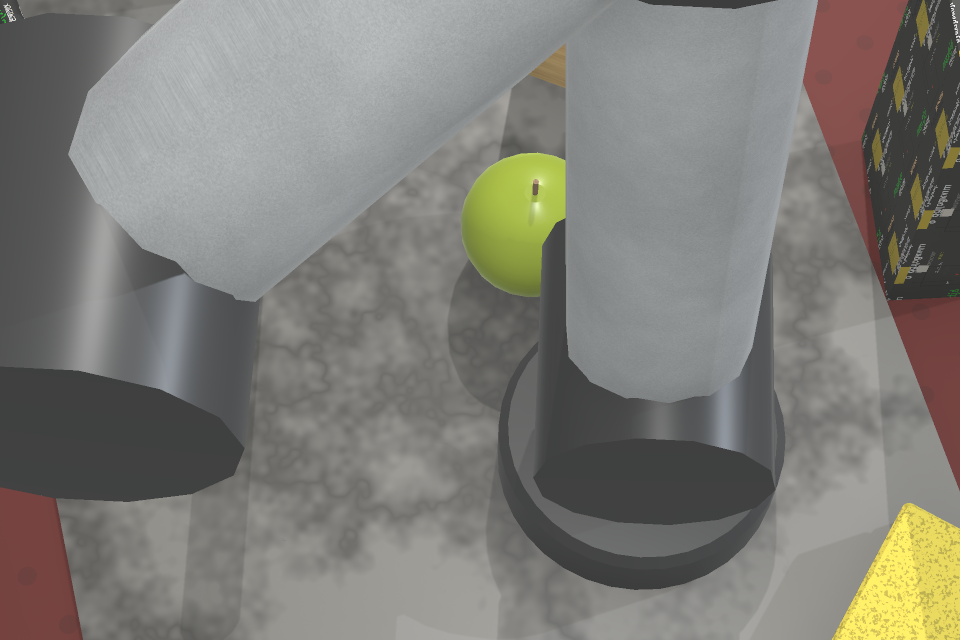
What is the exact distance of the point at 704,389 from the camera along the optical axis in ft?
2.57

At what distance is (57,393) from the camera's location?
1.722ft

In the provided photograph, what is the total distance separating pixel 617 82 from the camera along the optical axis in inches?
23.51

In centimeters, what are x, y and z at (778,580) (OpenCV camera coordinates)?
(12.8, 11.2, 91.1)

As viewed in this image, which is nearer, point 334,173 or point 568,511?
point 334,173

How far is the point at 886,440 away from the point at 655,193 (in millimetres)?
334

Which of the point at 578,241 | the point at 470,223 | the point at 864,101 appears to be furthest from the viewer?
the point at 864,101

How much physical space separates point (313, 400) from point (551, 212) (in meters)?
0.14

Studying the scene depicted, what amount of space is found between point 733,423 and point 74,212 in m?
0.33

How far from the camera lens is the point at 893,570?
88.7 centimetres

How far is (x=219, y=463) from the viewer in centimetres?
56.3

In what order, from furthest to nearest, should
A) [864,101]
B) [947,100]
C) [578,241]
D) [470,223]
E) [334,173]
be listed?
[864,101] > [470,223] > [947,100] > [578,241] > [334,173]

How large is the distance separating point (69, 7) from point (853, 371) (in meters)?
0.41

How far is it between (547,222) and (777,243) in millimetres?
124

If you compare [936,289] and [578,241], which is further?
[936,289]

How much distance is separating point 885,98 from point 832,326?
105 mm

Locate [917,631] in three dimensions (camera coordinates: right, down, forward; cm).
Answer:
(18.0, 12.8, 87.6)

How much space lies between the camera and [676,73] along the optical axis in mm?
580

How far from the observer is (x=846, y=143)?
3.299 feet

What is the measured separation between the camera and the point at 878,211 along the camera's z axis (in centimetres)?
97.7

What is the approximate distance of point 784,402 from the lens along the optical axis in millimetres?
946

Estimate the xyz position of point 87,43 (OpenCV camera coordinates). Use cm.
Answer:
(-10.2, -7.2, 55.0)
